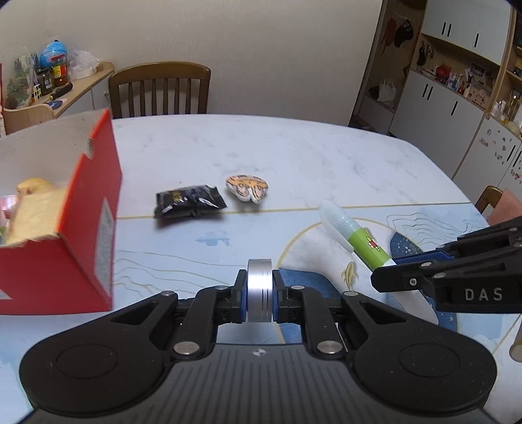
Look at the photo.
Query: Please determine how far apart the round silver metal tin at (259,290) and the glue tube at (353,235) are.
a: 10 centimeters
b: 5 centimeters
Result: a: 10 centimeters
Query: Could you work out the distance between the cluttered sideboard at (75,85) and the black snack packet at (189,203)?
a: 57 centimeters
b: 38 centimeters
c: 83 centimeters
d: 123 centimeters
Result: c: 83 centimeters
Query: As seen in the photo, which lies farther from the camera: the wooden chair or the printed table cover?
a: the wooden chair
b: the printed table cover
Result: a: the wooden chair
